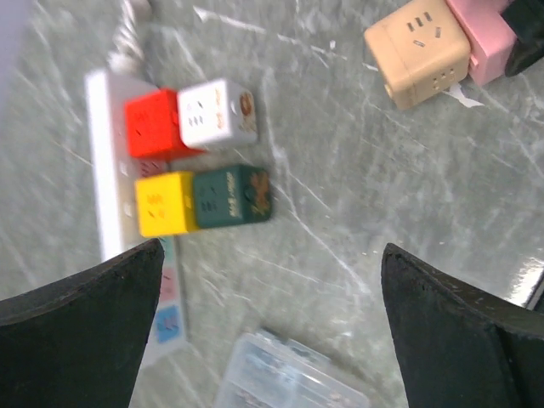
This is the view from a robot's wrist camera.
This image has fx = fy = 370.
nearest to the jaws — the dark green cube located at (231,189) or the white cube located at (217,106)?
The dark green cube.
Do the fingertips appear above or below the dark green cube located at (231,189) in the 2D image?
Below.
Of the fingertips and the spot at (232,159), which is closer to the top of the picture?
The spot at (232,159).
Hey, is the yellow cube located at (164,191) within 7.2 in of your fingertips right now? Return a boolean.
False
